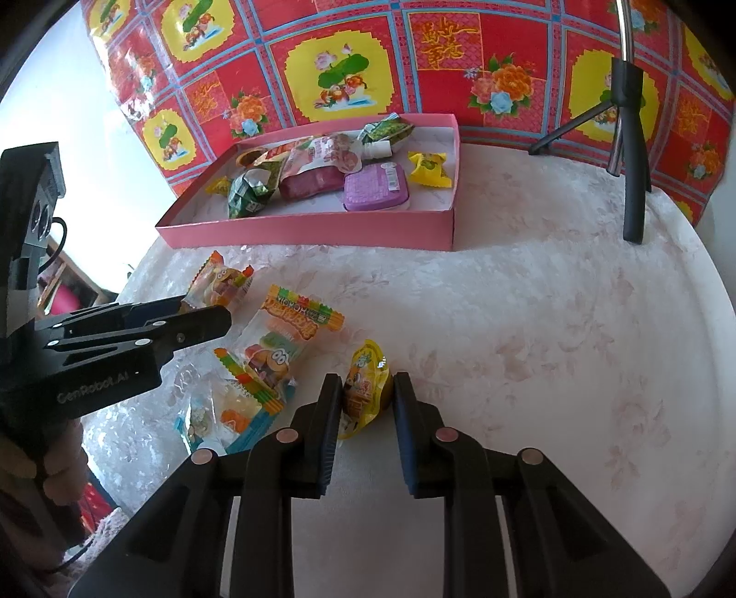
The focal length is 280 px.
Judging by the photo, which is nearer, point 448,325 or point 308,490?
point 308,490

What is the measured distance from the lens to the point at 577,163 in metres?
0.21

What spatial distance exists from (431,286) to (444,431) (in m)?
0.09

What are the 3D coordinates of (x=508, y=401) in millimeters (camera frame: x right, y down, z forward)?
(64, 43, 113)

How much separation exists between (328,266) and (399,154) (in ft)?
0.47

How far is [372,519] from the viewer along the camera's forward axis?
0.317ft

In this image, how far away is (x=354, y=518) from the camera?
98mm

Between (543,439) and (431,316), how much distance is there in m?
0.09

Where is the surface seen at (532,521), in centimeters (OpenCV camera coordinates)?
(3.7, 4.9, 4.2)

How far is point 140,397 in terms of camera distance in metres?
0.15

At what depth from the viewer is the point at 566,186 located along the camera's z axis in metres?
0.19

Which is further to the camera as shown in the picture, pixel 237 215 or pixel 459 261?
pixel 237 215

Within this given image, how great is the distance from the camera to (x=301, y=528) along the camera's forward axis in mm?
97

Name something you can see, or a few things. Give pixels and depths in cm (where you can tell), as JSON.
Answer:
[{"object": "yellow jelly cup", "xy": [366, 387], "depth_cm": 10.6}, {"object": "tripod", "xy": [633, 151]}]

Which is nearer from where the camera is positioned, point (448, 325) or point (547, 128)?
point (448, 325)

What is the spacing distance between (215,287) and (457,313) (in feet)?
0.46

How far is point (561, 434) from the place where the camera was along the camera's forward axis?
0.10 m

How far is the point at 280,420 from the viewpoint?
12.9 cm
